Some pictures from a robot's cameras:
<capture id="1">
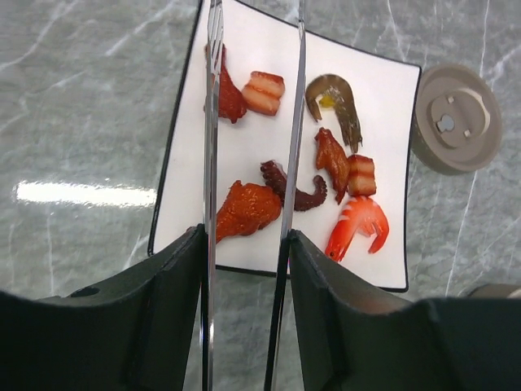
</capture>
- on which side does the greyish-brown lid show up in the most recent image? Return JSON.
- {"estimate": "right"}
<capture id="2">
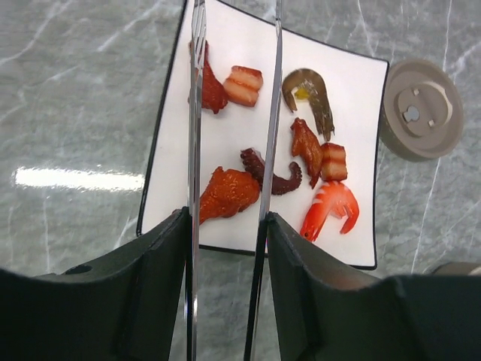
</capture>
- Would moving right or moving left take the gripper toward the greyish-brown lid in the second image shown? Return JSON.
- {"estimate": "right"}
